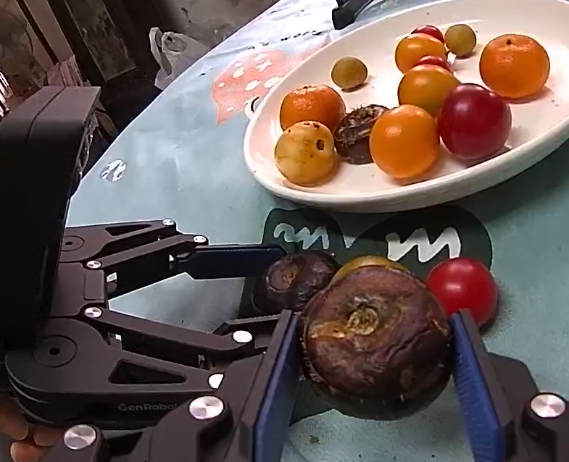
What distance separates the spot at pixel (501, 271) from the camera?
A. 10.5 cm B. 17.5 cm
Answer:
B. 17.5 cm
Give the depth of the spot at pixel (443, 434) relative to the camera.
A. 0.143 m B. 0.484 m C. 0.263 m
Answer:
A. 0.143 m
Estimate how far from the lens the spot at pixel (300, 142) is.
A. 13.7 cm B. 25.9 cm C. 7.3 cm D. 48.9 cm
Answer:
B. 25.9 cm
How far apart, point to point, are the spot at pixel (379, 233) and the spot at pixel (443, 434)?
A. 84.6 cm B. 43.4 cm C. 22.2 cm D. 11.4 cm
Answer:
D. 11.4 cm
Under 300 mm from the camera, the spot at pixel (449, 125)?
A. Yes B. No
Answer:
A. Yes
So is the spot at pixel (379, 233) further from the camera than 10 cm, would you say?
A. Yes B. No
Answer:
A. Yes
